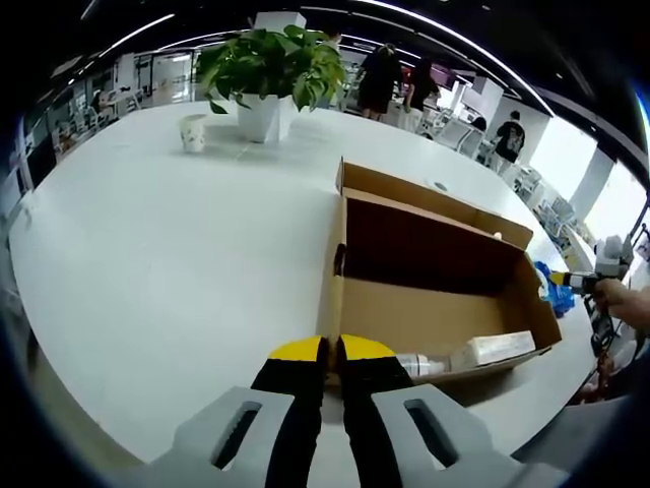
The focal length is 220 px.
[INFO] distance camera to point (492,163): 280.1 centimeters
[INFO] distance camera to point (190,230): 24.7 centimeters
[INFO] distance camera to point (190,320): 17.0 centimeters
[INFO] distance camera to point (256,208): 30.1 centimeters
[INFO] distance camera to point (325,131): 61.8 centimeters
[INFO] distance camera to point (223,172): 35.7 centimeters
